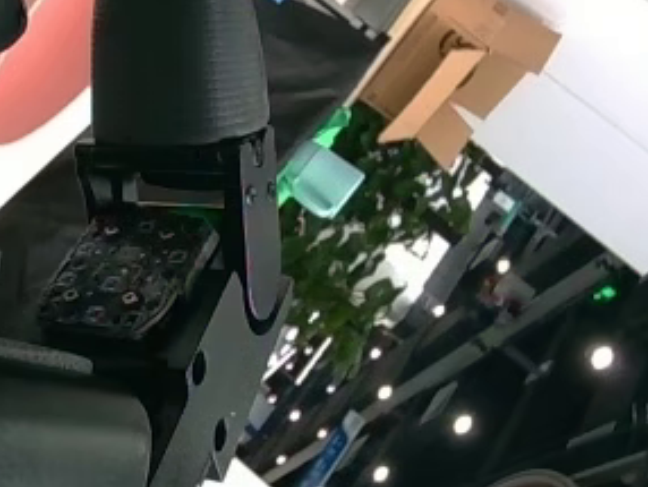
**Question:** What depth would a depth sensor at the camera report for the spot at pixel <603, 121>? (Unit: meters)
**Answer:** It's 2.67 meters away.

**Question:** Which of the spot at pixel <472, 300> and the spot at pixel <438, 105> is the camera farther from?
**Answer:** The spot at pixel <472, 300> is the farther one.

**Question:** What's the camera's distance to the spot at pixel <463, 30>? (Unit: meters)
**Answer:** I'd say 2.48 meters.

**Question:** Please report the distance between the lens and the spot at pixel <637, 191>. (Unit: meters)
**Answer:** About 2.78 meters.

